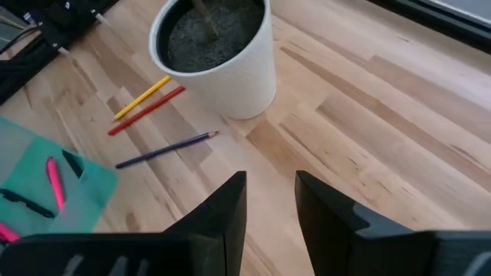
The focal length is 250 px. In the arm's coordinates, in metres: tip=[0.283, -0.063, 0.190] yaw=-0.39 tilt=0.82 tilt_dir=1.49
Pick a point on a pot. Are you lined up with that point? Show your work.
Pot: pixel (245, 69)
Going straight down, the gripper lands at: (313, 221)
Error right in the image ≈ -0.041 m
Error up in the image ≈ 0.131 m
Image right, in the arm's axes = (cos(yaw), sin(yaw)) = (cos(-0.39), sin(-0.39)) = (0.925, -0.380)
Image up, in the arm's axes = (-sin(yaw), cos(yaw)) = (0.380, 0.925)
Move = error right × image right + error up × image up = -0.041 × (0.925, -0.380) + 0.131 × (0.380, 0.925) = (0.012, 0.137) m
Goal = tip + move = (0.283, -0.063) + (0.012, 0.137) = (0.295, 0.074) m
Distance to move = √(0.012² + 0.137²) = 0.138 m
Lined up (within 0.02 m)? 0.138 ≥ 0.02, so no
